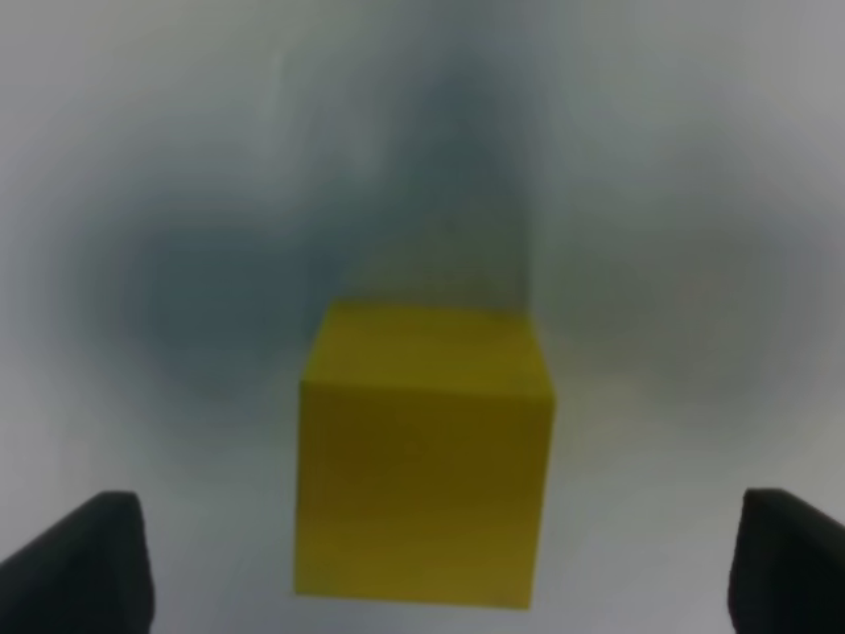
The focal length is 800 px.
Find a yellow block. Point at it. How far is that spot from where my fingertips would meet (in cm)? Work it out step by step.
Where the fingertips would meet: pixel (451, 517), depth ~ 12.4 cm
Yellow block: pixel (427, 403), depth ~ 12.2 cm
Ahead = object depth - fingertip depth = 12.2 - 12.4 = -0.2 cm
Right of the fingertips ~ -0.4 cm
Down from the fingertips ~ -1.8 cm
Distance = sqrt(ahead**2 + right**2 + down**2) = sqrt((-0.2)**2 + (-0.4)**2 + (-1.8)**2) = 1.9 cm
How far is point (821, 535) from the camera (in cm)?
10.4
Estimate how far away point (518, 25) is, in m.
0.14
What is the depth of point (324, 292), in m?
0.16
